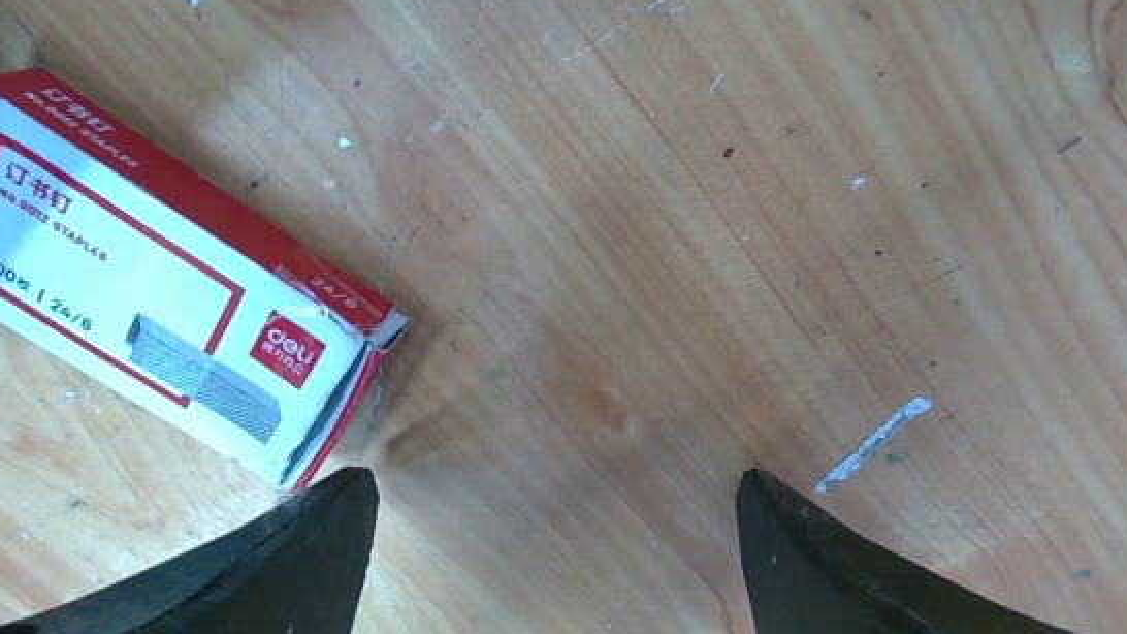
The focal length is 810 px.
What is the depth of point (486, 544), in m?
0.163
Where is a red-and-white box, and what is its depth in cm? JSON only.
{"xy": [79, 234], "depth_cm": 12.5}
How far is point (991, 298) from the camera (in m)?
0.130
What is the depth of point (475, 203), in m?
0.132
